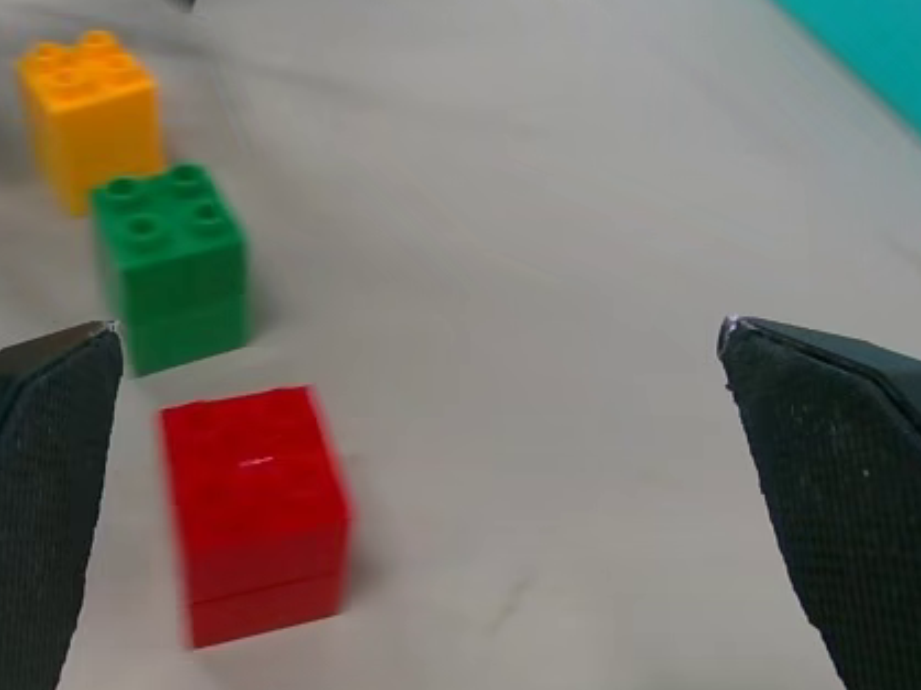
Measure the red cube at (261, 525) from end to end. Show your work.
True span ~ 4.6 cm
Endpoints: (243, 395), (277, 630)
Span in pixels = sqrt((277 - 243)**2 + (630 - 395)**2) = 237 px
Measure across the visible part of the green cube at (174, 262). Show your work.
True span ~ 4.6 cm
Endpoints: (153, 176), (199, 359)
Span in pixels = sqrt((199 - 153)**2 + (359 - 176)**2) = 189 px
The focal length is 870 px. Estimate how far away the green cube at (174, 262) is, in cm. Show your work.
Depth = focal length * true span / span in pixels = 870 * 4.6 / 189 = 21.2 cm
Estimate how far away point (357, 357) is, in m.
0.22
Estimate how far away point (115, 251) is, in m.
0.19
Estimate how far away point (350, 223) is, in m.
0.26
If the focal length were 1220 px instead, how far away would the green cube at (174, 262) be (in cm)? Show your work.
Depth = focal length * true span / span in pixels = 1220 * 4.6 / 189 = 29.7 cm
